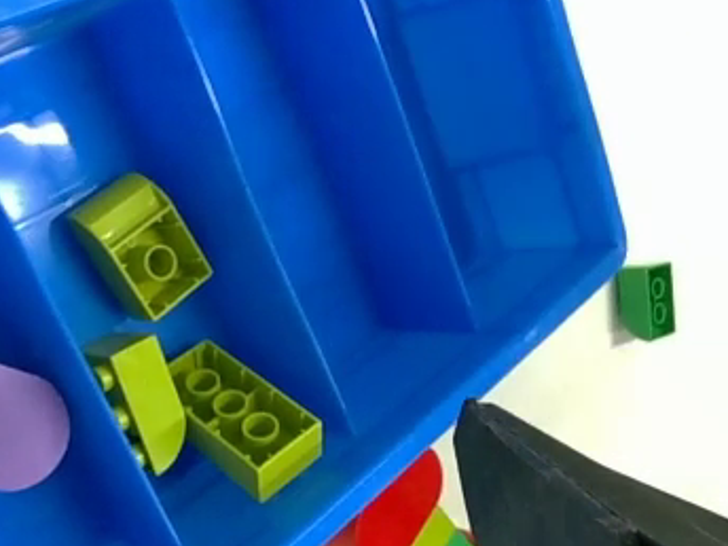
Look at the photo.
**Question:** Give me the range from the camera to the spot at pixel <172, 377>. Tell me briefly.
**Answer:** 31.5 cm or so.

**Question:** Give me the range from the camera to the spot at pixel <104, 506>. Tell me briefly.
**Answer:** 29.0 cm or so.

**Question:** Give me the range from the camera to the spot at pixel <540, 449>. Tell me briefly.
**Answer:** 11.8 cm or so.

**Question:** Give me the range from the camera to the spot at pixel <487, 210>. Tell me briefly.
**Answer:** 44.1 cm or so.

**Question:** Give me the range from the camera to the spot at pixel <635, 511>. Tell me briefly.
**Answer:** 9.5 cm or so.

**Question:** Give me the range from the camera to the spot at pixel <83, 303>. Tell me briefly.
**Answer:** 30.0 cm or so.

